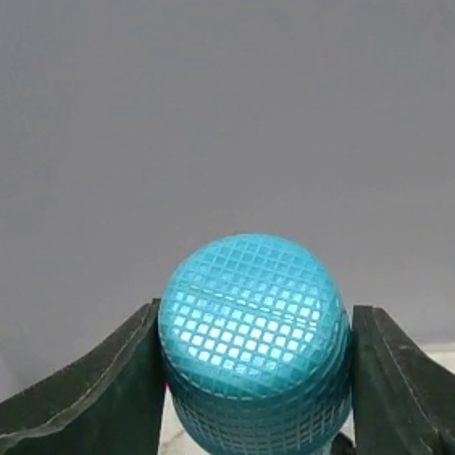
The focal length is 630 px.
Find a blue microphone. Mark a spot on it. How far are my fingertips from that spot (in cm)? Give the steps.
Where the fingertips would meet: at (267, 323), depth ≈ 14.9 cm
Blue microphone: at (252, 317), depth ≈ 12.7 cm
Forward = object depth − fingertip depth = 12.7 − 14.9 = -2.2 cm
Right of the fingertips ≈ -0.2 cm
Down from the fingertips ≈ -0.4 cm
Straight-line distance = √(forward² + right² + down²) = √((-2.2)² + (-0.2)² + (-0.4)²) = 2.2 cm
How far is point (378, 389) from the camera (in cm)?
10.2
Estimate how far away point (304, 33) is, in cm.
54.6
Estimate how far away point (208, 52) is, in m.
0.55
